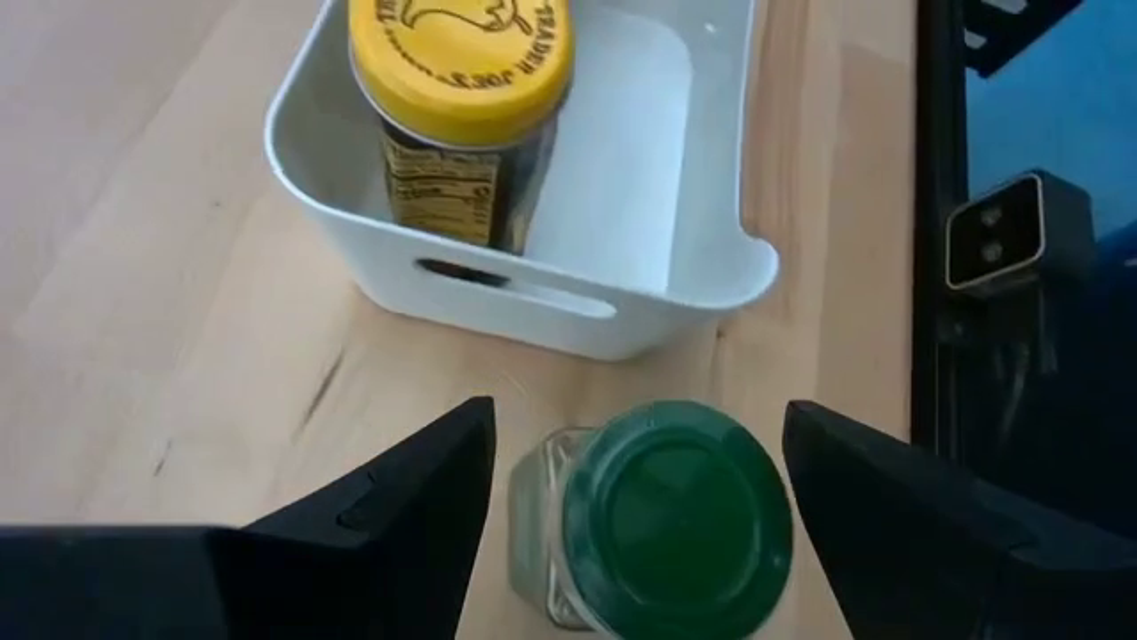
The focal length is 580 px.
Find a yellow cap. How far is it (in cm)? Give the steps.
Location: (464, 61)
Opposite edges: (357, 72), (571, 72)
Size in the image = 571 − 357 = 214 px
Real size ≈ 4.6 cm
Distance = focal length × real size ÷ size in the image = 580 × 4.6 ÷ 214 = 12.5 cm
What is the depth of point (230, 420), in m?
0.19
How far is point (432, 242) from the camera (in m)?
0.14
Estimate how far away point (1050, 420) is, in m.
0.24
